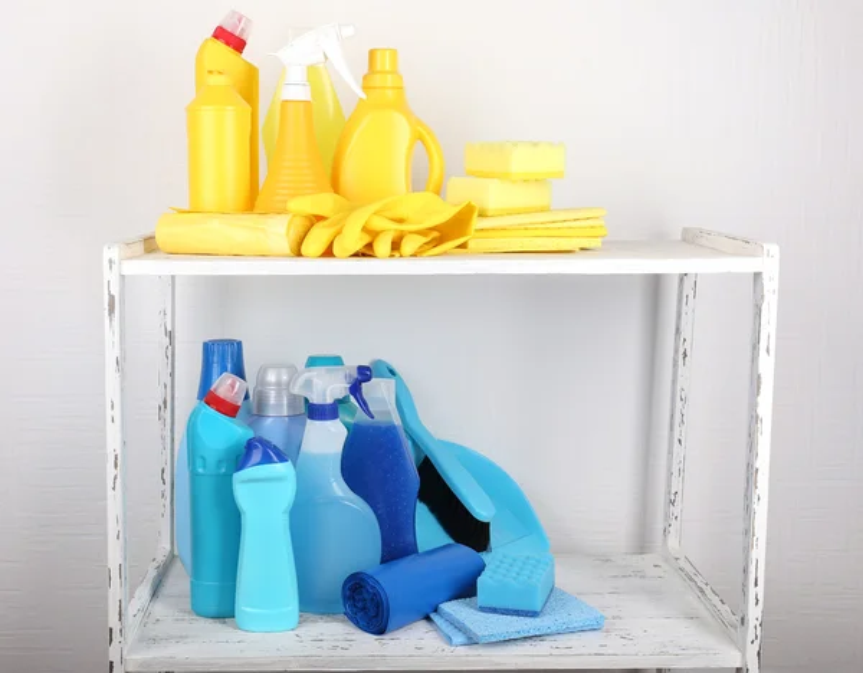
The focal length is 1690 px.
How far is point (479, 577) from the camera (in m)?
1.866
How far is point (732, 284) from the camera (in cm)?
217.8
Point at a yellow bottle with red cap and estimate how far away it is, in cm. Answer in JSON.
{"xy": [238, 75], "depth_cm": 190.1}
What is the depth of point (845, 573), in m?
2.235
